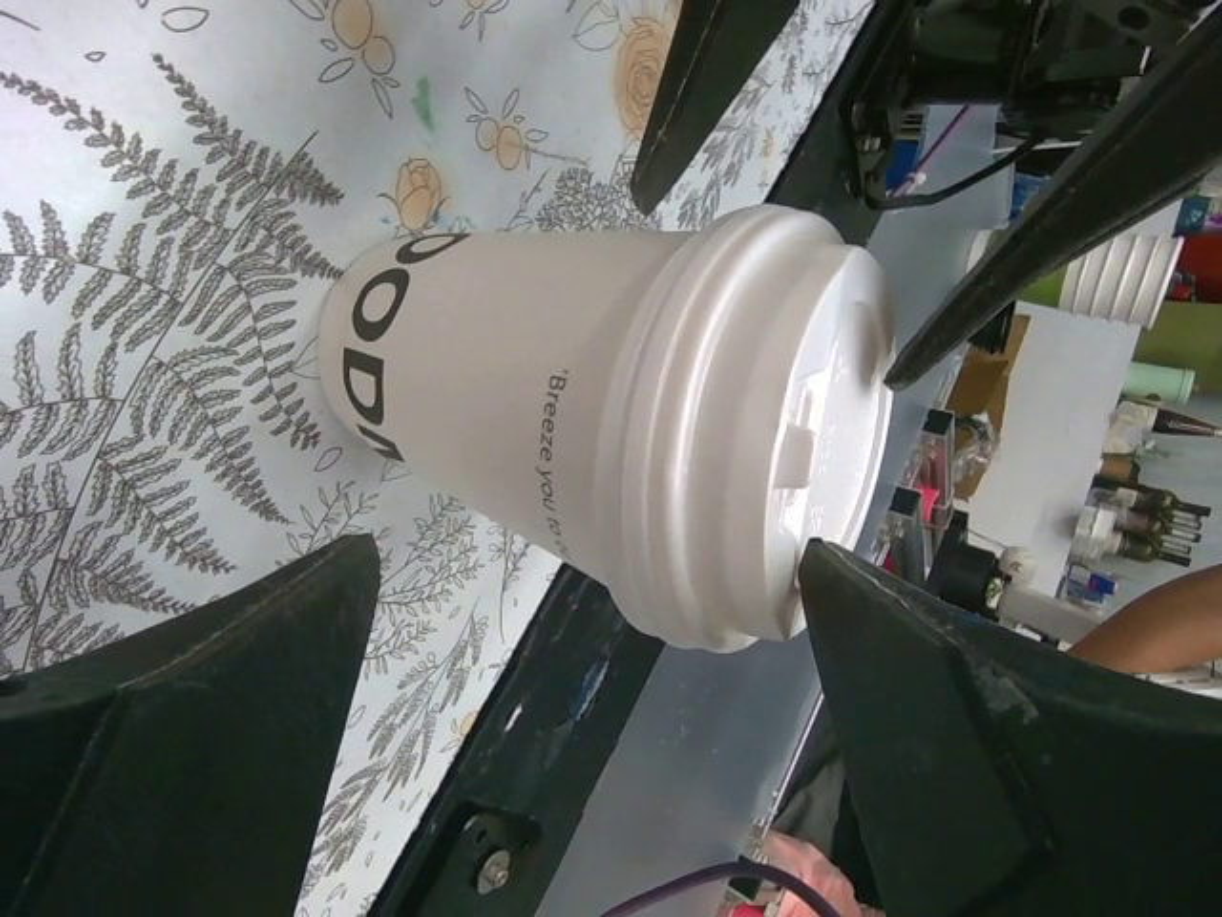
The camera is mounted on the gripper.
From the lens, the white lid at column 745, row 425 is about 11.7 centimetres away.
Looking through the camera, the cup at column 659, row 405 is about 12.0 centimetres away.
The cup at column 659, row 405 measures 7.8 centimetres across.
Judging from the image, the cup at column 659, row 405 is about 11.4 centimetres long.
